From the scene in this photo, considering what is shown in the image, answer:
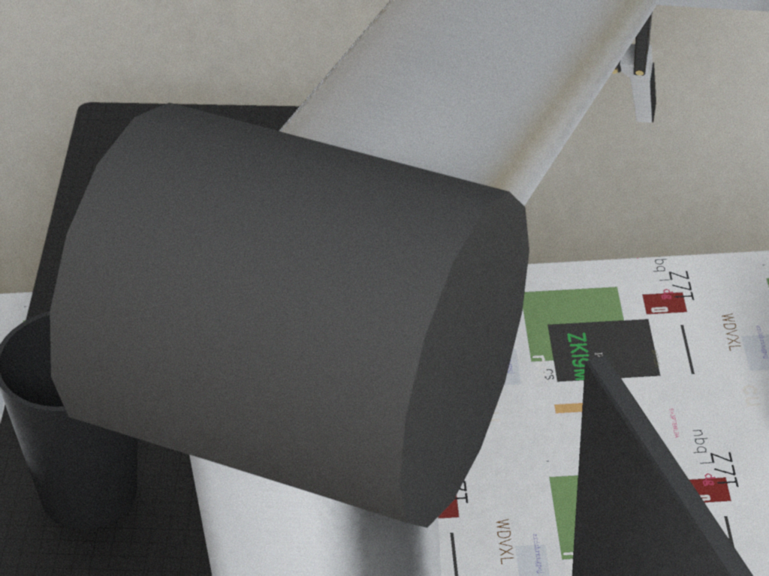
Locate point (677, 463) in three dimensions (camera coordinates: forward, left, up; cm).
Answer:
(73.8, -9.7, -5.9)

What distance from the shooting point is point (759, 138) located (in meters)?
1.759

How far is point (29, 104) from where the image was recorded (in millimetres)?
1691

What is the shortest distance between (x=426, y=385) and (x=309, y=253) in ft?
0.172

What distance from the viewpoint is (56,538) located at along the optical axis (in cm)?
122.6

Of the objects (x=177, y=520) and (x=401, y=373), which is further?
(x=177, y=520)

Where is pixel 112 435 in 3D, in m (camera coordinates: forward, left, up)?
(1.179, 0.145, -0.078)

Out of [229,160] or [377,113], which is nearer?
[229,160]

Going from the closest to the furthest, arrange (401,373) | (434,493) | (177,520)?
(401,373)
(434,493)
(177,520)

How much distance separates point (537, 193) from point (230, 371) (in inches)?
44.65

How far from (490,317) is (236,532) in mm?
118

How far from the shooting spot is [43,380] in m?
1.222

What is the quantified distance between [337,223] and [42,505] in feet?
2.015

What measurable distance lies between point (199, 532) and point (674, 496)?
1.772ft

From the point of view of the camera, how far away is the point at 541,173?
0.802 metres

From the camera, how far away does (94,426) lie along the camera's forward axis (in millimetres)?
1165

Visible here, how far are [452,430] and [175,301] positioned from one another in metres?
0.100

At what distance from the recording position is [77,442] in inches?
46.06

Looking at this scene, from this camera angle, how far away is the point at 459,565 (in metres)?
1.209

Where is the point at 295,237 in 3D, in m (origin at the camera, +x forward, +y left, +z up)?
(0.666, 0.027, 0.015)

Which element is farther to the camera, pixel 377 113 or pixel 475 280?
pixel 377 113

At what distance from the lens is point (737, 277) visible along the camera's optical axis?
1372mm

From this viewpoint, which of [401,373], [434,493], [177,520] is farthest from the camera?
[177,520]
